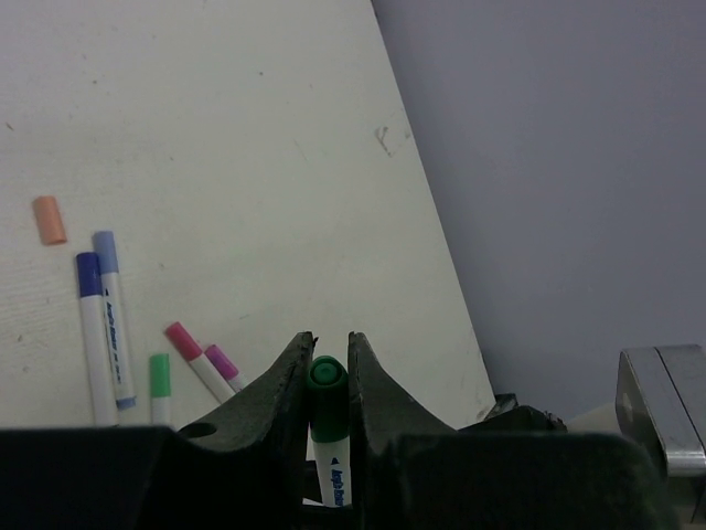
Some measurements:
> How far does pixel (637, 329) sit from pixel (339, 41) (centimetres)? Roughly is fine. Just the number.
58
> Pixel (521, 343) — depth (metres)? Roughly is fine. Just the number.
0.70
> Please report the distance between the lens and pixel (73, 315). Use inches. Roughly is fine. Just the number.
11
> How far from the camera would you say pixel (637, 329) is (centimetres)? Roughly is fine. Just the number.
60
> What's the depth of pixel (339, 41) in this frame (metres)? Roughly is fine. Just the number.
0.59
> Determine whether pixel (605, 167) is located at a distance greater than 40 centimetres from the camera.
Yes.
